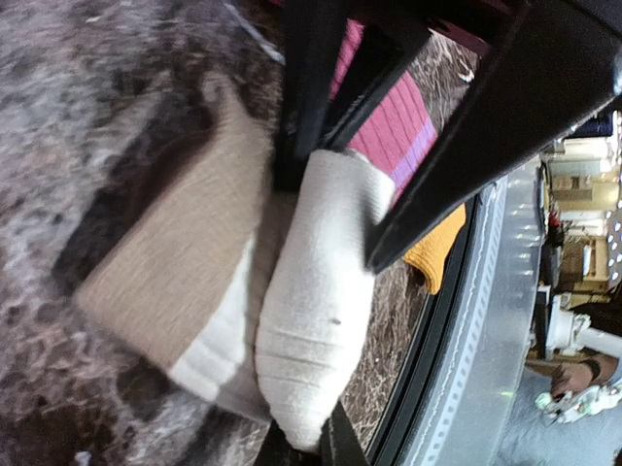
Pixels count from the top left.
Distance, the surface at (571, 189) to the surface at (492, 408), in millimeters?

4591

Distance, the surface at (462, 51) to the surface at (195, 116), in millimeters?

288

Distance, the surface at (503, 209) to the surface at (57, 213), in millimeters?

382

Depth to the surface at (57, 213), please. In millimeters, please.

64

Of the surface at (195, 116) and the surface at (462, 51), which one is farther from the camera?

surface at (462, 51)

